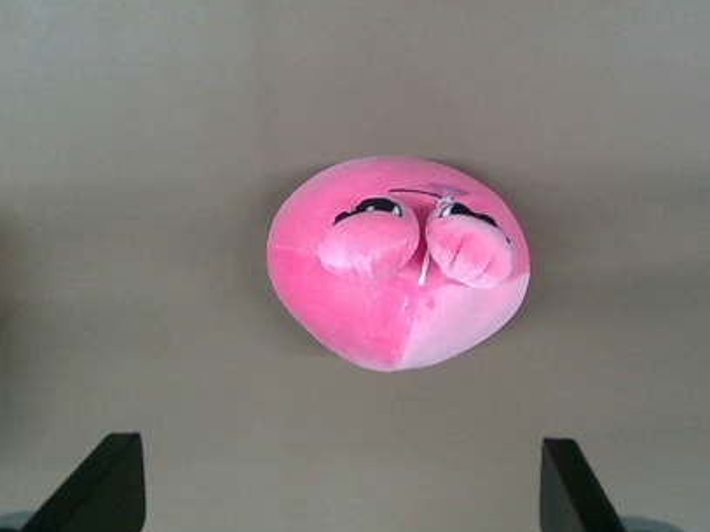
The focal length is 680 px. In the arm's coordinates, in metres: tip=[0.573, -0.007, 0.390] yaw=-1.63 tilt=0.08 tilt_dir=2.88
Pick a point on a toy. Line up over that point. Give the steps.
Toy: pixel (396, 259)
Where the gripper would land: (376, 250)
Offset right in the picture: about 0.010 m
Offset up in the picture: about -0.006 m
Picture right, in the arm's axes = (cos(yaw), sin(yaw)) = (cos(-1.63), sin(-1.63)) = (-0.059, -0.998)
Picture up, in the arm's axes = (-sin(yaw), cos(yaw)) = (0.998, -0.059)
Move = offset right * picture right + offset up * picture up = 0.010 * (-0.059, -0.998) + (-0.006) * (0.998, -0.059) = (-0.007, -0.010) m
Target = tip + move = (0.573, -0.007) + (-0.007, -0.010) = (0.566, -0.017) m
Distance to move = sqrt((-0.007)^2 + (-0.010)^2) = 0.012 m
Lined up before the move (within 0.02 m)? 0.012 < 0.02, so yes
